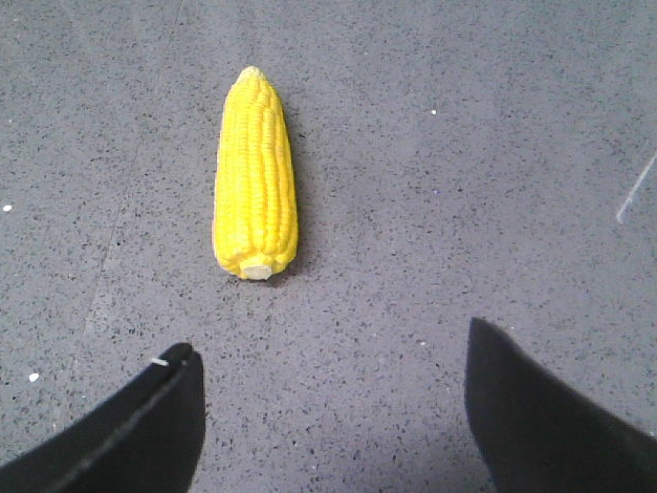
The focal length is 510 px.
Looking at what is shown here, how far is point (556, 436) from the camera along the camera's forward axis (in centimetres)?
7.8

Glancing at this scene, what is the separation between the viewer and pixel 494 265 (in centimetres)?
32.7

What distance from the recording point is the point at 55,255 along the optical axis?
13.30 inches

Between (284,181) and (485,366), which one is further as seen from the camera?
(284,181)

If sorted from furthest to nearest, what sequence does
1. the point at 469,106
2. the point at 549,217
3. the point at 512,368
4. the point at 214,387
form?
1. the point at 469,106
2. the point at 549,217
3. the point at 214,387
4. the point at 512,368

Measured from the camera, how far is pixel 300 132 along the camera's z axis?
397 millimetres

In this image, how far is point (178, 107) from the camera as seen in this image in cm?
41.5

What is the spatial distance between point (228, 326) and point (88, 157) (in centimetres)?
18.1

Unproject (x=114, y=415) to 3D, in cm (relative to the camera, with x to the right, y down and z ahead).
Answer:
(-3.4, 2.7, 8.3)

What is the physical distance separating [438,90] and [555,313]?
0.205 metres

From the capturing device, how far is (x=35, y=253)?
339 mm

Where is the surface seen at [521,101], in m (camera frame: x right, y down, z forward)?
(0.154, -0.116, 0.411)

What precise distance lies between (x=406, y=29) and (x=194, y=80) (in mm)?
194

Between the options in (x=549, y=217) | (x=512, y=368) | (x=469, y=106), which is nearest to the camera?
(x=512, y=368)

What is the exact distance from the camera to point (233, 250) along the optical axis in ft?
0.964

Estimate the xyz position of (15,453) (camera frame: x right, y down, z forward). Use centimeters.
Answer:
(-16.3, 10.7, 27.2)

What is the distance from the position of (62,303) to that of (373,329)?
190 mm

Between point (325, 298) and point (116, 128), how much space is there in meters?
0.221

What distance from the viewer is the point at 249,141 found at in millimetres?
330

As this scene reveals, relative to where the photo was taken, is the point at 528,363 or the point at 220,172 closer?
the point at 528,363

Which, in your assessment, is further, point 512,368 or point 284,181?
point 284,181

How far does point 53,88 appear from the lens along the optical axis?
0.428 meters

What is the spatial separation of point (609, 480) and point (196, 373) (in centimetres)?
7.7
